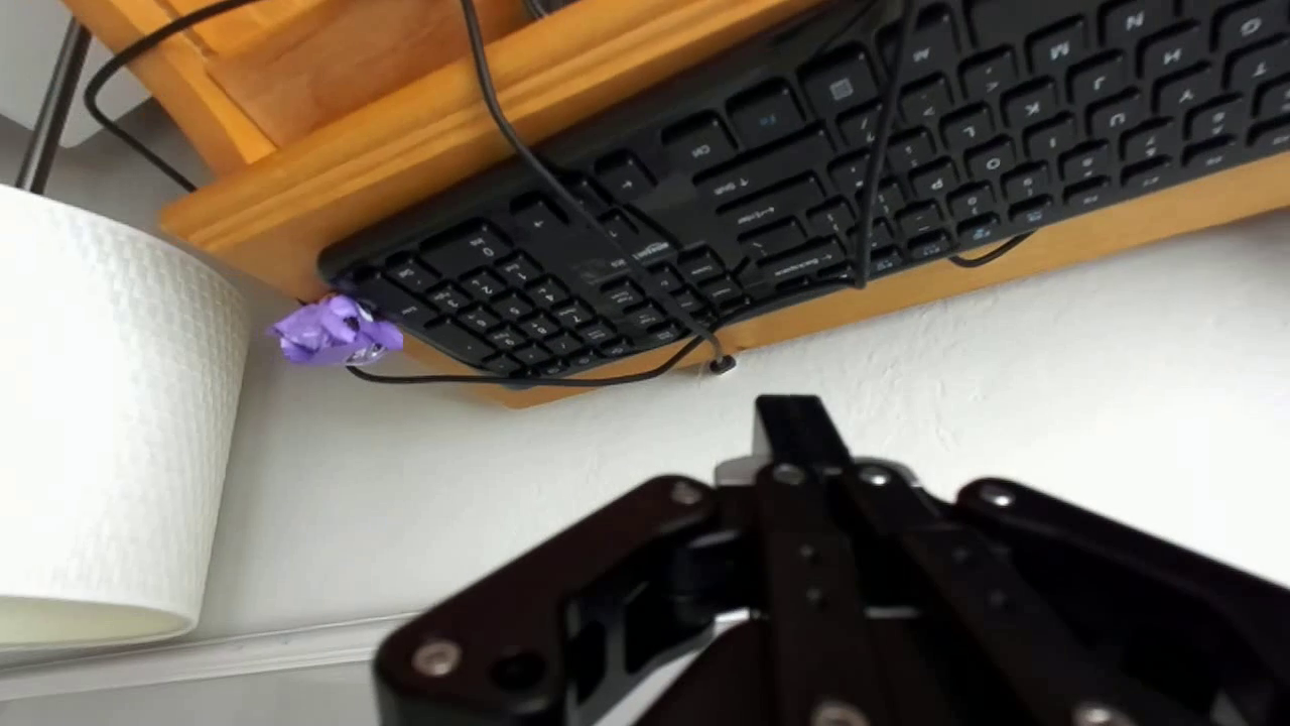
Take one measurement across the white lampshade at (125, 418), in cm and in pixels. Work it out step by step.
Physical size ≈ 28.5 cm
Edges: (125, 225), (125, 645)
Size in pixels = 645 - 225 = 420 px
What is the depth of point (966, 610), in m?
0.09
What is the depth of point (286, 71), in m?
0.29
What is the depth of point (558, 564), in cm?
10.2
